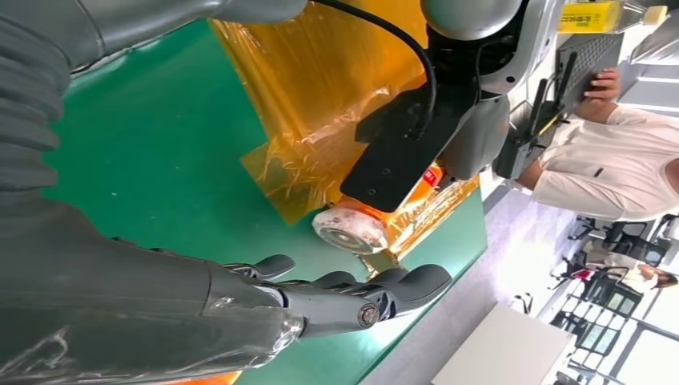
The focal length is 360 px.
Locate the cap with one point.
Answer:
[350, 230]

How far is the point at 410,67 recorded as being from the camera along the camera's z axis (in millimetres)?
361
